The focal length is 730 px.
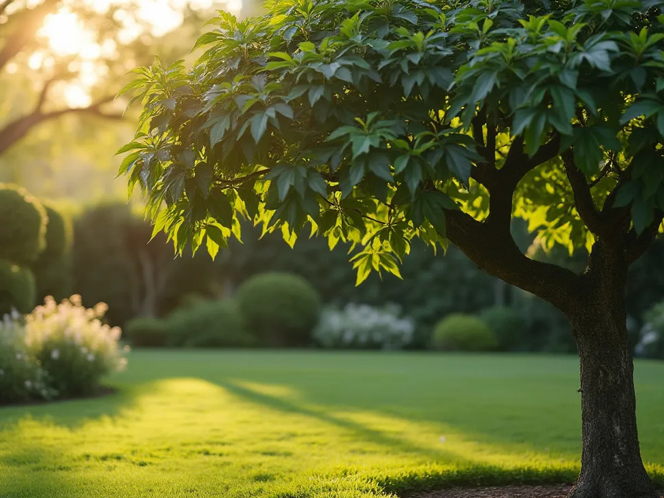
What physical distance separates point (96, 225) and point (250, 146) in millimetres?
19120

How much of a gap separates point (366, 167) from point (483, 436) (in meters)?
4.48

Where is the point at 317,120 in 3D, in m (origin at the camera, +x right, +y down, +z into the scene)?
(-0.07, -0.57, 3.25)

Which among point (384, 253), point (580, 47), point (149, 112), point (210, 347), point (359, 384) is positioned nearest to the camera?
point (580, 47)

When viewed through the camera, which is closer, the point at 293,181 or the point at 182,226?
the point at 293,181

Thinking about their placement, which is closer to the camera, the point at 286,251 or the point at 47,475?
the point at 47,475

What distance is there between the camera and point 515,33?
9.83ft

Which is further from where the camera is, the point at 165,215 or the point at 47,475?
the point at 47,475

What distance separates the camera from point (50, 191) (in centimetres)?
3979

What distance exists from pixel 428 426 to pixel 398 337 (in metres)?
13.1

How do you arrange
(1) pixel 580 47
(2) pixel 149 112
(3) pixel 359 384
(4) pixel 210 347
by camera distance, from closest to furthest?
(1) pixel 580 47, (2) pixel 149 112, (3) pixel 359 384, (4) pixel 210 347

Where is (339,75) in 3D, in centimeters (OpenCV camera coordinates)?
(3, -69, 292)

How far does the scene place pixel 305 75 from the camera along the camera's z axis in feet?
10.4

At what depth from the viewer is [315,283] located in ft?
74.3

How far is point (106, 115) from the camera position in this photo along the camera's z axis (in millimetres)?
20724

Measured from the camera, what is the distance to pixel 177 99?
3455 millimetres

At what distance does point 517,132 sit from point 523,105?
0.13 meters

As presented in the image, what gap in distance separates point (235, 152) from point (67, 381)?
6.98 m

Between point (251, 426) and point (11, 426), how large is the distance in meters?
2.24

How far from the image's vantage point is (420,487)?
189 inches

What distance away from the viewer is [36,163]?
142ft

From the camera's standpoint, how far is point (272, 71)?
11.0 feet

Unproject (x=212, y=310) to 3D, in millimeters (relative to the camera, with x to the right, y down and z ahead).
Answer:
(-3283, 1697, 19900)
